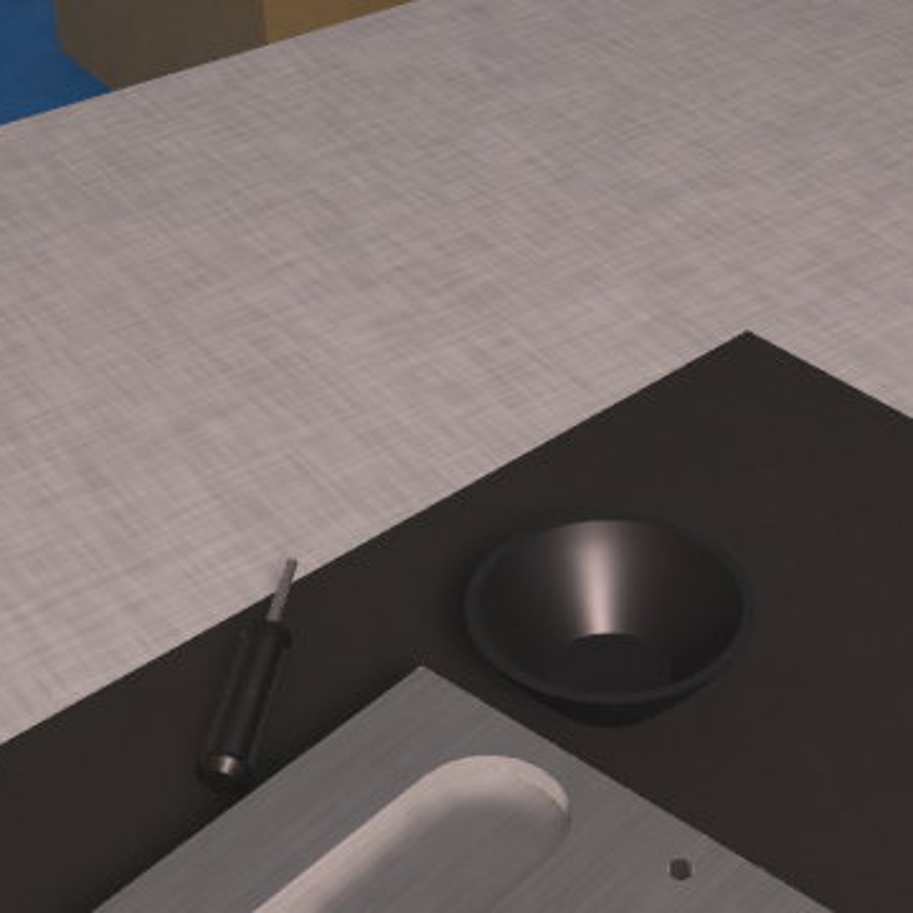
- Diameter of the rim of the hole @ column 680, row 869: 0.7 cm
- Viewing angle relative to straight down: 54°
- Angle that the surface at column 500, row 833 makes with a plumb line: 90°
